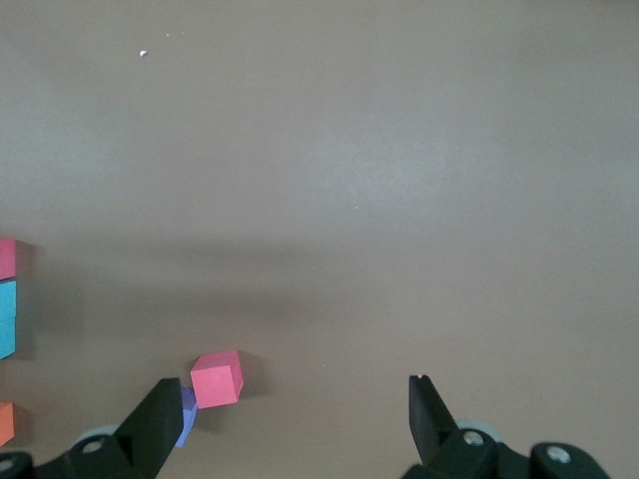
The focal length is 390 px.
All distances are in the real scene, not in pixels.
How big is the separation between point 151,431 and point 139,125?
56.6 cm

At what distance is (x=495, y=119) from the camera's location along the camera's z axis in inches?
22.98

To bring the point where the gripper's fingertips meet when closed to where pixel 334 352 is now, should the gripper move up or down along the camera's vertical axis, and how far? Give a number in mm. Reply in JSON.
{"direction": "down", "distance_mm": 120}

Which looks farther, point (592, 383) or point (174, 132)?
point (592, 383)

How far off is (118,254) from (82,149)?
0.17m

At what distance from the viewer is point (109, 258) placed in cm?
60.4

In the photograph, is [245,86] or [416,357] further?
[416,357]

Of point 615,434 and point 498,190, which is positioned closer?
point 498,190

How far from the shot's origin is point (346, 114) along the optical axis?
583 mm

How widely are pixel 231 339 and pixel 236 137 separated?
0.32m

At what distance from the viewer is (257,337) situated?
2.024 ft

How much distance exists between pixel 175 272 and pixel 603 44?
738 millimetres

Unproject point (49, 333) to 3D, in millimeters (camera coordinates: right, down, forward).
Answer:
(-439, 149, 616)

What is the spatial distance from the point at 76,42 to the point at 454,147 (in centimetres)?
59.0

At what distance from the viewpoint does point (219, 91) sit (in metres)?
0.58

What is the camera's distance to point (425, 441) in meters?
0.13

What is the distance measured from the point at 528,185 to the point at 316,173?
32.9cm

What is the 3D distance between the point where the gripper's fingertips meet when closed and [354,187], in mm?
457

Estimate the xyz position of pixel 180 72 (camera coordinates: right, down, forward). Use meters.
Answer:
(-0.213, -0.254, 0.576)

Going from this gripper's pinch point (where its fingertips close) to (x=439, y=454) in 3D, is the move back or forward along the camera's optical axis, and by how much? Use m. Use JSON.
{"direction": "back", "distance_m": 0.062}

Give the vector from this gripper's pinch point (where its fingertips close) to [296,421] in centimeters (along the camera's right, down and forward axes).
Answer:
(-3.2, 23.7, 46.8)

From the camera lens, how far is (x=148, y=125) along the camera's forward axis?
1.915 ft

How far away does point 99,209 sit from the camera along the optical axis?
59.6 centimetres

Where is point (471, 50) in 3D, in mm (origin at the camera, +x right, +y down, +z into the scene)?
(224, -286, 574)

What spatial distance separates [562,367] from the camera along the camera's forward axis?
2.045ft
